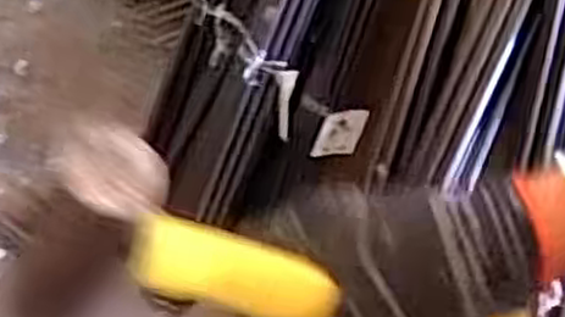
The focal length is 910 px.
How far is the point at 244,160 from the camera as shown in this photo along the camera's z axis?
1.385 meters

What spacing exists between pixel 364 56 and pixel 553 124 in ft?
1.055

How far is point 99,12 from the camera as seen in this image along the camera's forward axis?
82.87 inches

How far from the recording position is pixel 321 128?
1.416 m

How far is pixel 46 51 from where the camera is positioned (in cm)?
199.8

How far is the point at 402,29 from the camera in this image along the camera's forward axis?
138.3cm

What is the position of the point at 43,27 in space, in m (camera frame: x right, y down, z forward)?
(-0.554, -0.304, 2.095)

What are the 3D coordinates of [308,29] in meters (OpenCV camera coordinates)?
(0.038, -0.193, 1.370)

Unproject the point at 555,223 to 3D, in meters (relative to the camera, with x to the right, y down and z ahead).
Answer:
(0.111, 0.027, 0.376)

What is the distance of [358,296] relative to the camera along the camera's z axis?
1.178ft

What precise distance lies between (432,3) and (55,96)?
34.53 inches

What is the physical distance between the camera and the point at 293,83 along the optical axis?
1.386 meters

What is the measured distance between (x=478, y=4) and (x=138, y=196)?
0.931 meters

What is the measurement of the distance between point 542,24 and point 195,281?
90.3 centimetres

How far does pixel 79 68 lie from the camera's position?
192.0cm

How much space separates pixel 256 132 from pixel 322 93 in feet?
0.391

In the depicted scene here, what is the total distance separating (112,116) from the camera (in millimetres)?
1909
